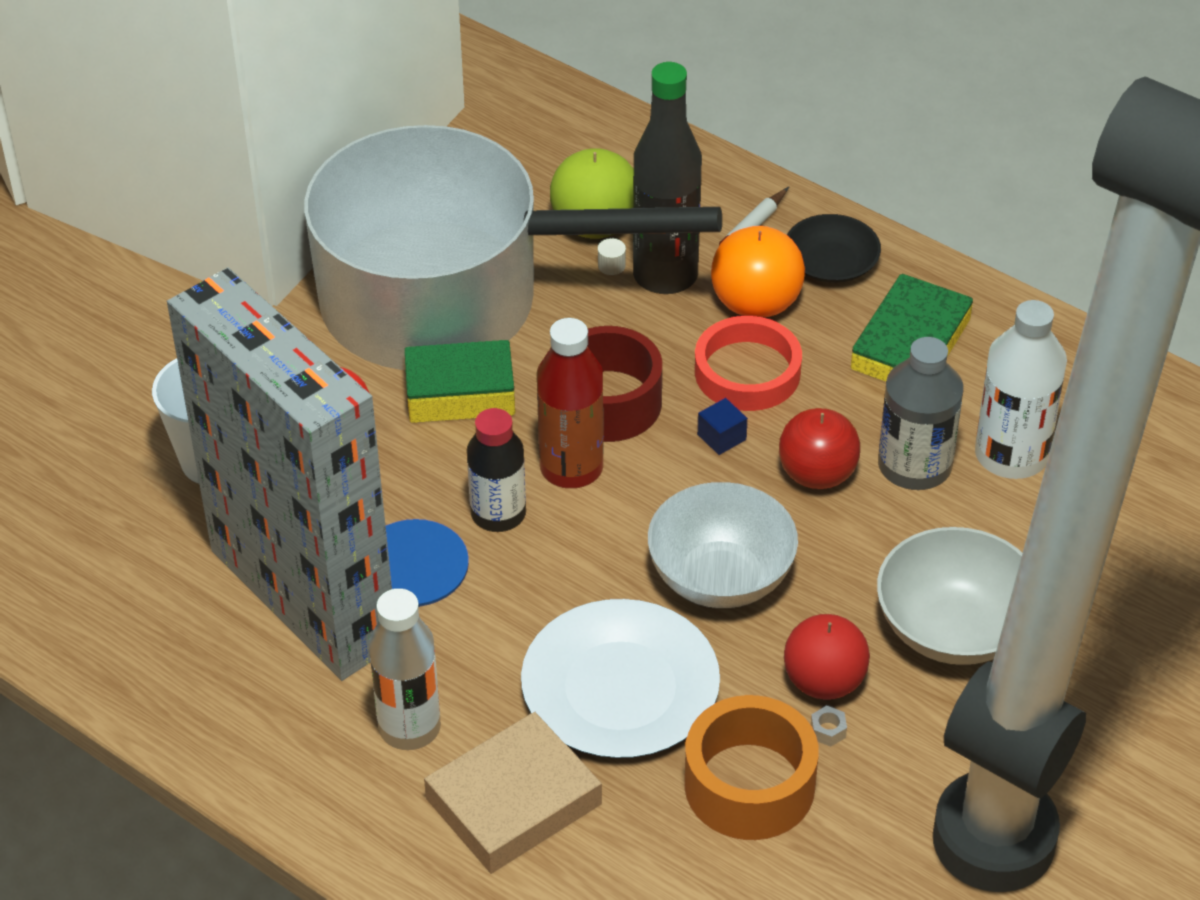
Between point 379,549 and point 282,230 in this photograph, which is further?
point 282,230

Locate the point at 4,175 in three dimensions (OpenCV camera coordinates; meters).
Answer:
(-0.560, -0.258, 2.413)

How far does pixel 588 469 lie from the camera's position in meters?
2.15

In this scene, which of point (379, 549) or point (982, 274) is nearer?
point (379, 549)

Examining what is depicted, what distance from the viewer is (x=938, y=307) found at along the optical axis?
227.0 centimetres

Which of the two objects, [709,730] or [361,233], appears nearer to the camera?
[709,730]

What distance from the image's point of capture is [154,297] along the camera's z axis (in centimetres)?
232.3

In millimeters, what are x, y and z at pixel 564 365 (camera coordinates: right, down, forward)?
(-29, -68, 2071)

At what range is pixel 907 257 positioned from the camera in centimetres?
235.4

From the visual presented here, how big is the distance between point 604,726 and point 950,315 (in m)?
0.53

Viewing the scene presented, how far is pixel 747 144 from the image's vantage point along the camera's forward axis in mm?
3555

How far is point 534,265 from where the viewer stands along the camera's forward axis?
92.49 inches

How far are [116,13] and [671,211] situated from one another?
495 millimetres

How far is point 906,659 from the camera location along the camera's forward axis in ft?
6.68

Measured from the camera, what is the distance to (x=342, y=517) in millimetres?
1899

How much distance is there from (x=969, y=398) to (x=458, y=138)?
1.681 feet

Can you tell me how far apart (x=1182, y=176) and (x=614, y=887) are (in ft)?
2.35
